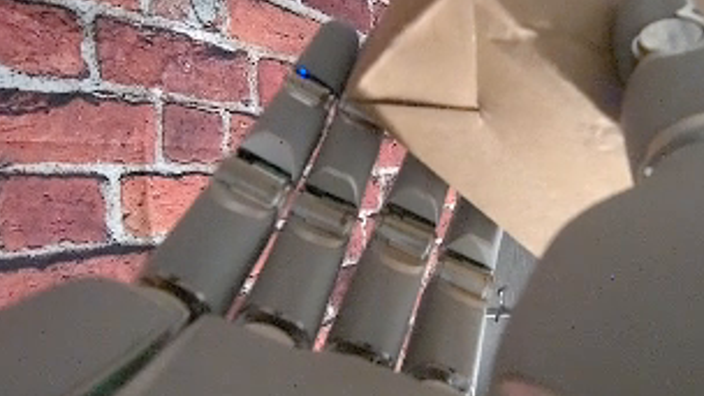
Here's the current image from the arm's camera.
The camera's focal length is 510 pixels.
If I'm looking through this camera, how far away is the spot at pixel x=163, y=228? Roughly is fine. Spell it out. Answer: five hundred sixty-three millimetres
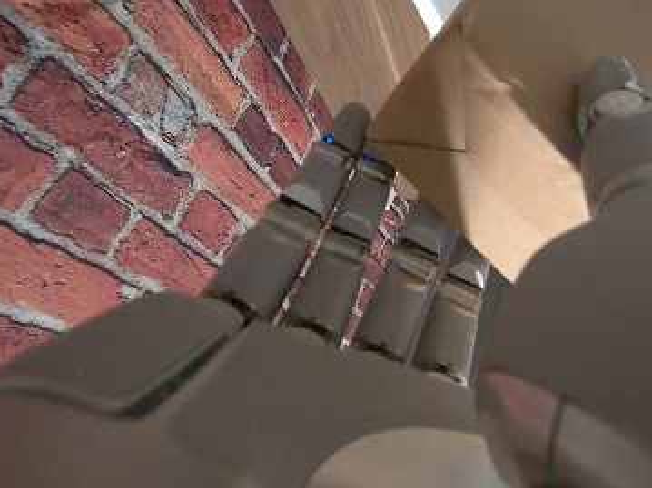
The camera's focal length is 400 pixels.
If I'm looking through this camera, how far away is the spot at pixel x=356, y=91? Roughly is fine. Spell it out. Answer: six hundred ninety-four millimetres
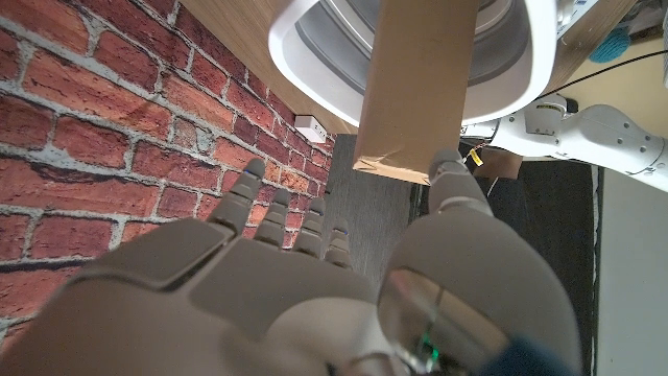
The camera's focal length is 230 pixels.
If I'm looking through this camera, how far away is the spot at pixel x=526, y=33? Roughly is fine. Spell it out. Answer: two hundred twelve millimetres
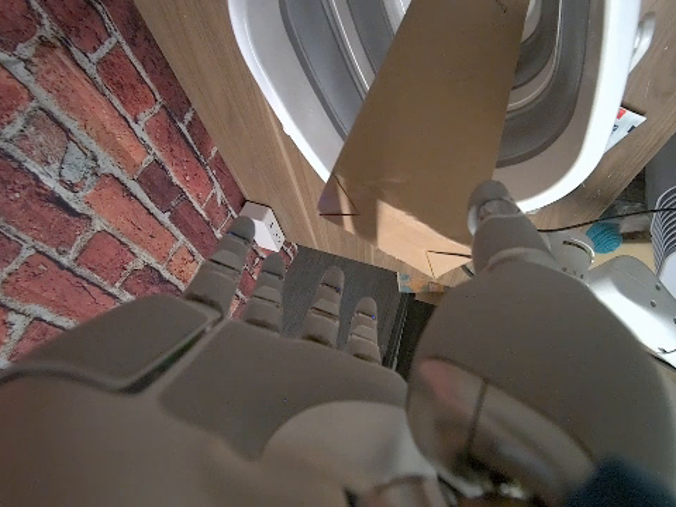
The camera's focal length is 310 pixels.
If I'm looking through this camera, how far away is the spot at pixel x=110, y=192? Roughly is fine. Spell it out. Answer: five hundred eight millimetres
